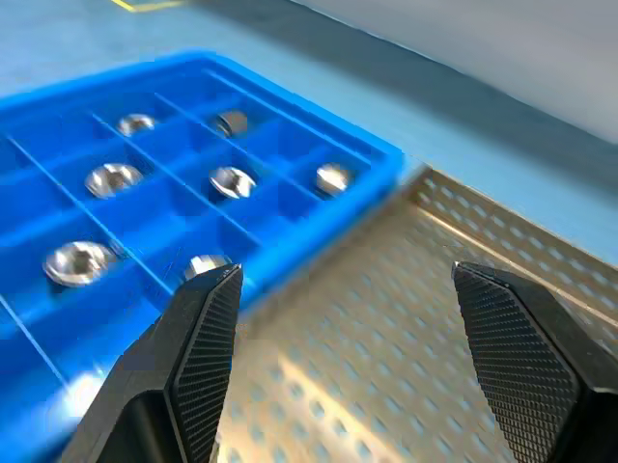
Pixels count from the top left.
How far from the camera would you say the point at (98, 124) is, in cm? 30.5 cm
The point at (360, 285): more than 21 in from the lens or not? no
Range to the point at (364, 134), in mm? 301 mm
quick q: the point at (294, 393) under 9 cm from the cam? no
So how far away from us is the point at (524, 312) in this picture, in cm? 7.3 cm
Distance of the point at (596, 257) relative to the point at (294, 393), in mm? 228 mm
